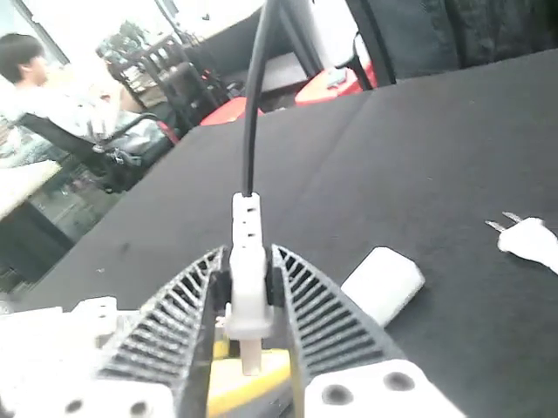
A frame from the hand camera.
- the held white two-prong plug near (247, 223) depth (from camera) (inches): 5
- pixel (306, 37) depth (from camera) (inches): 80
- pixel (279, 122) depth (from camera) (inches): 23
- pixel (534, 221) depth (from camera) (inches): 9
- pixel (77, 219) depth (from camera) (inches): 95
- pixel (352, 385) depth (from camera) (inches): 3
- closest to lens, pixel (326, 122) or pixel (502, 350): pixel (502, 350)
